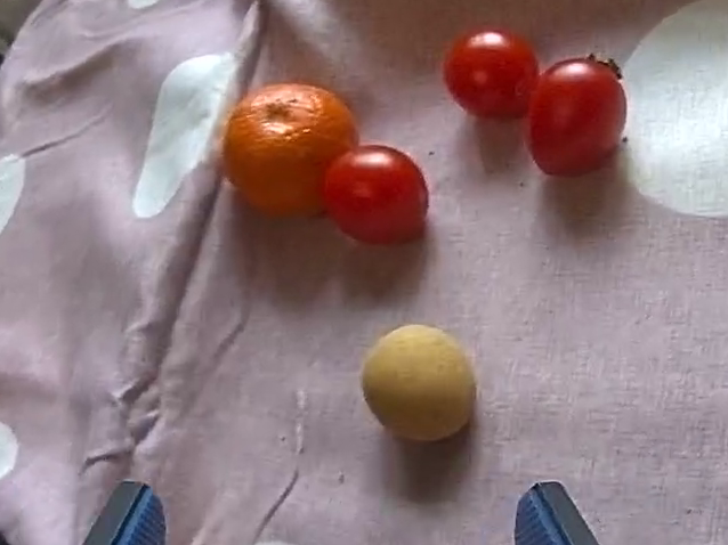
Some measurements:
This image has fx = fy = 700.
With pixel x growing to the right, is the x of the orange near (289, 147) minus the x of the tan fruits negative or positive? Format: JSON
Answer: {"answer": "negative"}
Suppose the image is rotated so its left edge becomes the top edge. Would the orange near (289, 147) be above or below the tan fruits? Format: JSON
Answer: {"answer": "above"}
